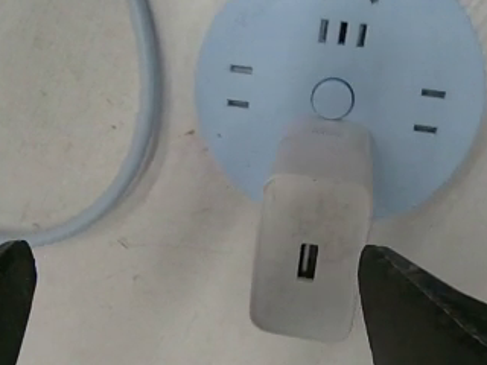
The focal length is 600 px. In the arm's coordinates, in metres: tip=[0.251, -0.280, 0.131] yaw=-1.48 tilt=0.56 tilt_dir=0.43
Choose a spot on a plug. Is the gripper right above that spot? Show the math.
Plug: pixel (315, 212)
Where the gripper would land: (247, 161)
Gap right in the image ~ 0.028 m
Gap up in the image ~ 0.003 m
Image right, in the arm's axes = (cos(yaw), sin(yaw)) = (cos(-1.48), sin(-1.48)) = (0.091, -0.996)
Image up, in the arm's axes = (-sin(yaw), cos(yaw)) = (0.996, 0.091)
Move = gap right * image right + gap up * image up = 0.028 * (0.091, -0.996) + 0.003 * (0.996, 0.091) = (0.006, -0.028) m
Target = tip + move = (0.251, -0.280) + (0.006, -0.028) = (0.257, -0.308) m
Length of the move = sqrt(0.006**2 + (-0.028)**2) = 0.029 m
Lined up (within 0.02 m)? 0.029 >= 0.02, so no
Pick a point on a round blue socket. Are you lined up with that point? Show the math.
Round blue socket: pixel (340, 32)
Where the gripper would land: (247, 161)
Gap right in the image ~ 0.030 m
Gap up in the image ~ 0.047 m
Image right, in the arm's axes = (cos(yaw), sin(yaw)) = (cos(-1.48), sin(-1.48)) = (0.091, -0.996)
Image up, in the arm's axes = (-sin(yaw), cos(yaw)) = (0.996, 0.091)
Move = gap right * image right + gap up * image up = 0.030 * (0.091, -0.996) + 0.047 * (0.996, 0.091) = (0.050, -0.026) m
Target = tip + move = (0.251, -0.280) + (0.050, -0.026) = (0.301, -0.306) m
Length of the move = sqrt(0.050**2 + (-0.026)**2) = 0.056 m
Lined up (within 0.02 m)? 0.056 >= 0.02, so no
